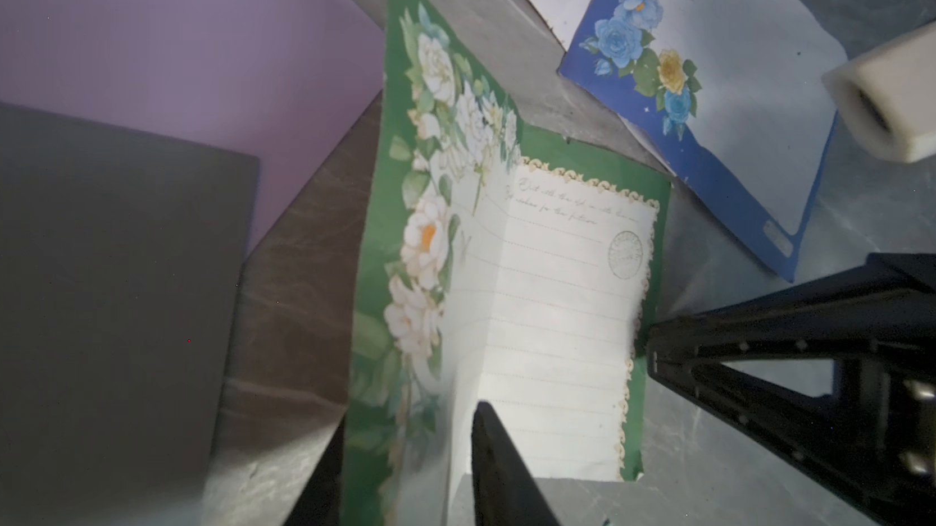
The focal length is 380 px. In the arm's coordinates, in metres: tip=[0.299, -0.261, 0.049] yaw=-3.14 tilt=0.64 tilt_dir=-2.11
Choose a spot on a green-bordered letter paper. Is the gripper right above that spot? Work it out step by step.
Green-bordered letter paper: pixel (507, 287)
Where the gripper would land: (389, 378)
Gap right in the image: about 0.045 m
Gap up in the image: about 0.026 m
Image right, in the arm's axes = (cos(yaw), sin(yaw)) = (cos(-3.14), sin(-3.14)) = (-1.000, -0.002)
Image up, in the arm's axes = (-sin(yaw), cos(yaw)) = (0.002, -1.000)
Move = gap right * image right + gap up * image up = 0.045 * (-1.000, -0.002) + 0.026 * (0.002, -1.000) = (-0.045, -0.026) m
New position = tip + move = (0.299, -0.261) + (-0.045, -0.026) = (0.254, -0.287) m
Length of the move = sqrt((-0.045)^2 + (-0.026)^2) = 0.052 m
Lined up (within 0.02 m)? 0.052 >= 0.02, so no
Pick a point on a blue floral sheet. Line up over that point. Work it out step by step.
Blue floral sheet: pixel (702, 53)
Where the gripper would land: (389, 378)
Gap right in the image: about 0.154 m
Gap up in the image: about 0.126 m
Image right, in the arm's axes = (cos(yaw), sin(yaw)) = (cos(-3.14), sin(-3.14)) = (-1.000, -0.002)
Image up, in the arm's axes = (-sin(yaw), cos(yaw)) = (0.002, -1.000)
Move = gap right * image right + gap up * image up = 0.154 * (-1.000, -0.002) + 0.126 * (0.002, -1.000) = (-0.154, -0.126) m
New position = tip + move = (0.299, -0.261) + (-0.154, -0.126) = (0.145, -0.387) m
Length of the move = sqrt((-0.154)^2 + (-0.126)^2) = 0.199 m
Already lined up (within 0.02 m)? 0.199 >= 0.02, so no
